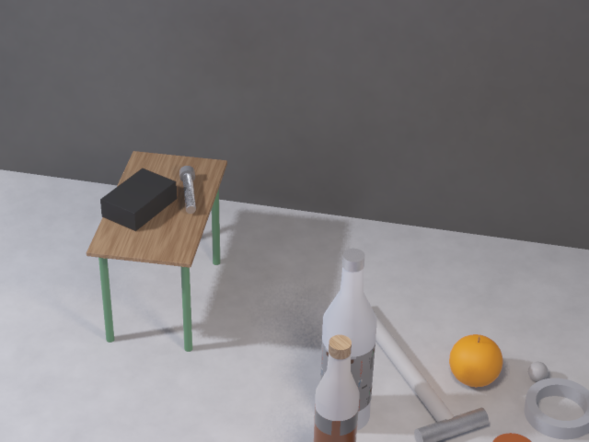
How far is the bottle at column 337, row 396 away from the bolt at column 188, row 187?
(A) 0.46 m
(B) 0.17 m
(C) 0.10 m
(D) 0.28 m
A
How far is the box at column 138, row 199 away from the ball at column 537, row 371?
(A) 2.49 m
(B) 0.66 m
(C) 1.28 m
B
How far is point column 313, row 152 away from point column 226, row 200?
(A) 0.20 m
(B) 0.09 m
A
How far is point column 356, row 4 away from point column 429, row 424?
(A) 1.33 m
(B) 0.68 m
B
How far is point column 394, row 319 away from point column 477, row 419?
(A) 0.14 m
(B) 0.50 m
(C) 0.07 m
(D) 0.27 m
D
